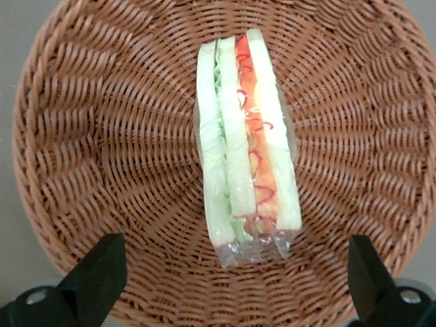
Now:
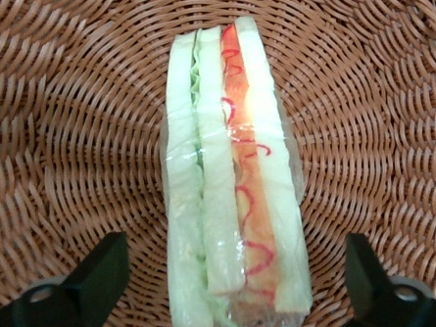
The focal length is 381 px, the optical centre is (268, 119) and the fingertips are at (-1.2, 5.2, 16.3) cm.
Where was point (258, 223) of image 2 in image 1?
[264, 173]
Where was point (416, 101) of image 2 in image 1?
[390, 91]
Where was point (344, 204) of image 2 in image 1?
[335, 174]
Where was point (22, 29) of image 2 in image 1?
[88, 43]
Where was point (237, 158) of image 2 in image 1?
[249, 131]
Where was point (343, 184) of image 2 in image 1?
[333, 158]
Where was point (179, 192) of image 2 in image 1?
[210, 154]
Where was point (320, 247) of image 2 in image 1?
[317, 208]
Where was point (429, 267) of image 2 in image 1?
[400, 220]
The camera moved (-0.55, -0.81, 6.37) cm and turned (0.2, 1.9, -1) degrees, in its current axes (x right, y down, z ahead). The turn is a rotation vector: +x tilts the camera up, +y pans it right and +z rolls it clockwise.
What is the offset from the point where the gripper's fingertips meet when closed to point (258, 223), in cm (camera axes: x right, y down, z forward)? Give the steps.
Match in image 1: (264, 173)
Lens distortion: small
Corrected for the turn = (264, 173) rotated by (-0.2, -1.9, 1) degrees = (250, 174)
Shift in y = 174 - 223 = -49 px
Pixels from centre = 174 - 119 = 55 px
Depth = (focal length * move down - pixels from centre * move ahead) / shift = (381 * (-0.81) - 55 * 6.37) / (-49) = (-308.61 - 350.35) / (-49) = -658.96 / (-49) = 13.4 cm
Right of the camera = (x - centre x) * depth / focal length = (258 - 268) * 13.4 / 381 = -0.4 cm
Down from the camera = (y - centre y) * depth / focal length = (223 - 119) * 13.4 / 381 = 3.7 cm
Offset = (right, down, depth) - fingertips = (-0.4, 3.7, 13.4) - (-1.2, 5.2, 16.3) = (0.8, -1.5, -2.9) cm
Would closing now pinch that exact spot? no
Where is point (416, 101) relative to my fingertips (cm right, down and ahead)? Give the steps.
Match in image 1: (390, 91)
Lens distortion: small
Corrected for the turn = (390, 91) rotated by (-0.2, -1.9, 1) degrees = (377, 95)
Shift in x = 377 - 416 = -39 px
Pixels from centre = 377 - 268 = 109 px
Depth = (focal length * move right - pixels from centre * move ahead) / shift = (381 * (-0.55) - 109 * 6.37) / (-39) = (-209.55 - 694.33) / (-39) = -903.88 / (-39) = 23.2 cm
Right of the camera = (x - centre x) * depth / focal length = (416 - 268) * 23.2 / 381 = 9.0 cm
Down from the camera = (y - centre y) * depth / focal length = (101 - 119) * 23.2 / 381 = -1.1 cm
Offset = (right, down, depth) - fingertips = (9.0, -1.1, 23.2) - (-1.2, 5.2, 16.3) = (10.2, -6.3, 6.9) cm
Would closing now pinch that exact spot? no
